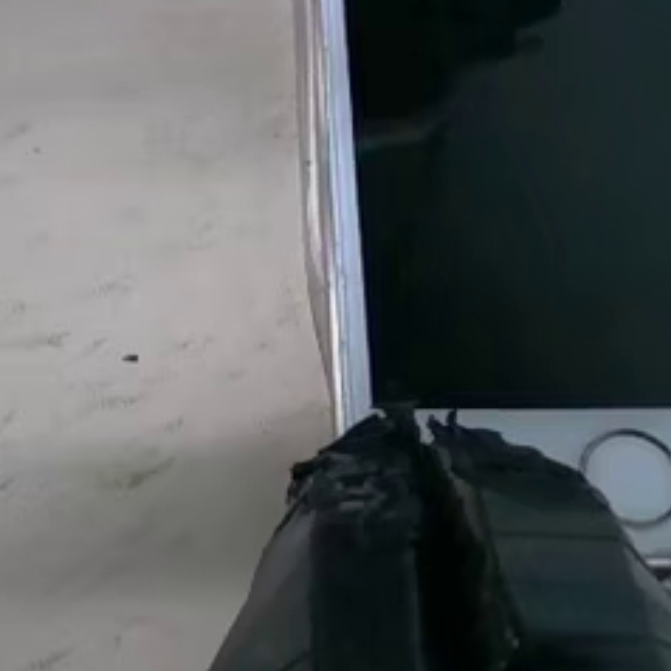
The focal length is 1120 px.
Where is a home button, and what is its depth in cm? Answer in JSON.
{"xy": [641, 475], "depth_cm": 11.9}
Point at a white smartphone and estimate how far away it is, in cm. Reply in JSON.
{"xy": [579, 246], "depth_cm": 13.0}
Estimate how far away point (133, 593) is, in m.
0.117
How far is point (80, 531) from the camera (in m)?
0.119
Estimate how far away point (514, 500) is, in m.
0.079
